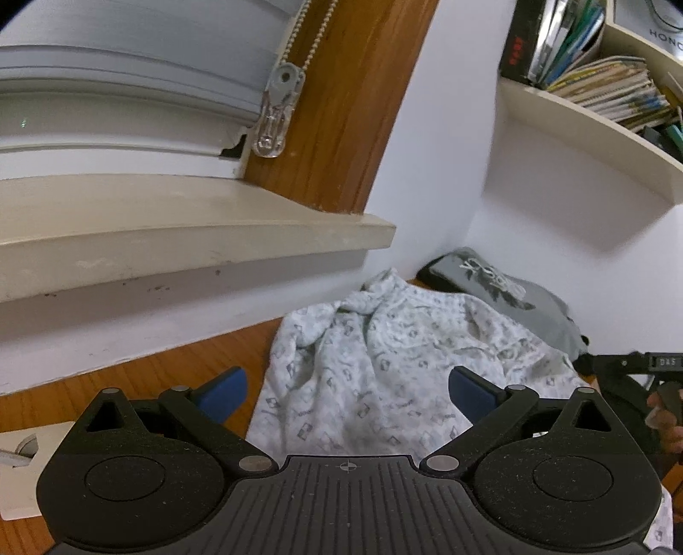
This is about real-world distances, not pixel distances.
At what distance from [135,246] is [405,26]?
0.287 meters

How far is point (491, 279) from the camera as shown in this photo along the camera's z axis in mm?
599

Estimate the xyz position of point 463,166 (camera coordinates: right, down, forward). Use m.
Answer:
(0.218, -0.241, 0.549)

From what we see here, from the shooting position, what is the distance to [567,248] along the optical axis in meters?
0.678

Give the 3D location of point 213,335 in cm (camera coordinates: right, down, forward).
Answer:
(-11.4, 3.6, 24.9)

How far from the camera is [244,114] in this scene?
243mm

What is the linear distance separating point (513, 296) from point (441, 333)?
281 mm

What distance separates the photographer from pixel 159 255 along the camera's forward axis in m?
0.139

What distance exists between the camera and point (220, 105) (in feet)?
0.721

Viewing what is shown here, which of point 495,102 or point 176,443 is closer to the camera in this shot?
point 176,443

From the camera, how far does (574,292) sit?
2.246 ft

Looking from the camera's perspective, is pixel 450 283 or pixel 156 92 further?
pixel 450 283

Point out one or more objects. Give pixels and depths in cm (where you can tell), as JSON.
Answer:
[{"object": "window sill", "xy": [192, 235]}, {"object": "wooden table", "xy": [150, 380], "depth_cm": 18.0}, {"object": "white patterned garment", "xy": [384, 363], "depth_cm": 26.3}]

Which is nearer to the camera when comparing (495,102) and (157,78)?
(157,78)

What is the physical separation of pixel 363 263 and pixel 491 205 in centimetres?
55.1

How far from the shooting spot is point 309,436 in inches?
6.20

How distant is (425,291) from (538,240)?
0.466 meters

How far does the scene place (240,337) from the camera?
0.857 ft
